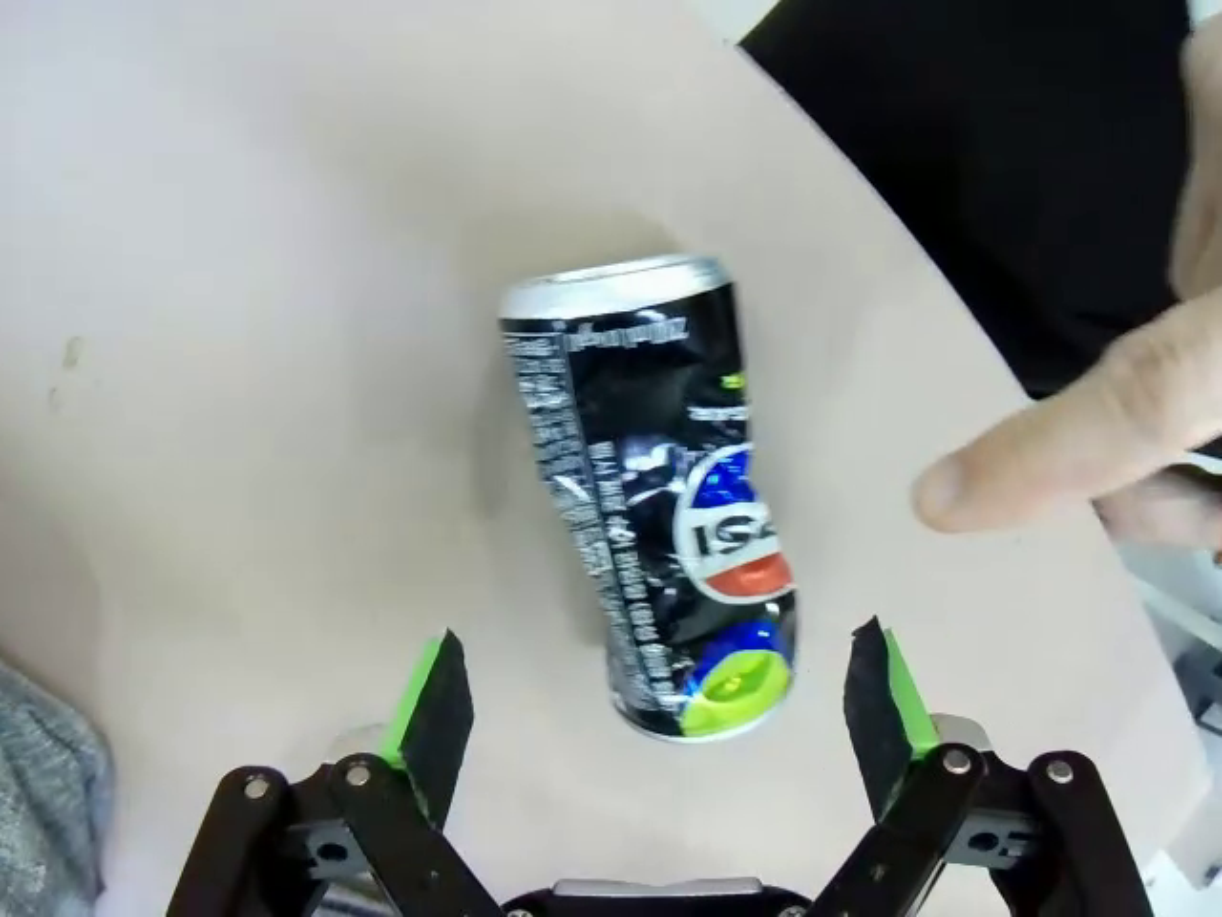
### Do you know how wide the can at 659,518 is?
4.1 centimetres

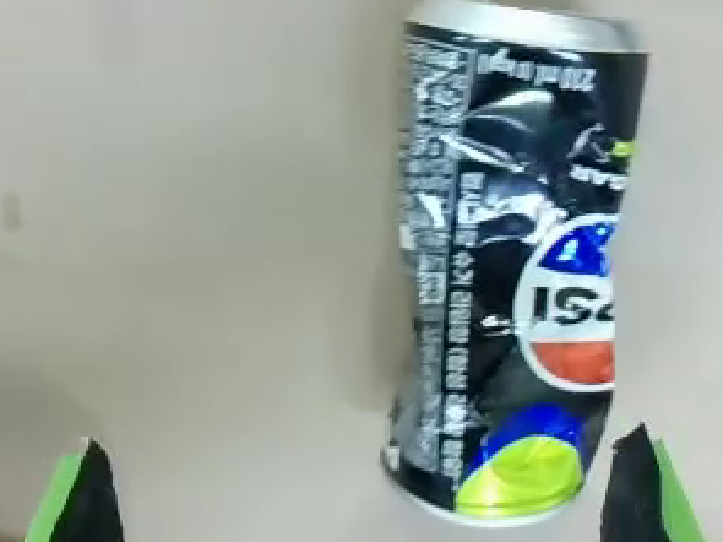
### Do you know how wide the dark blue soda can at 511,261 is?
4.4 centimetres

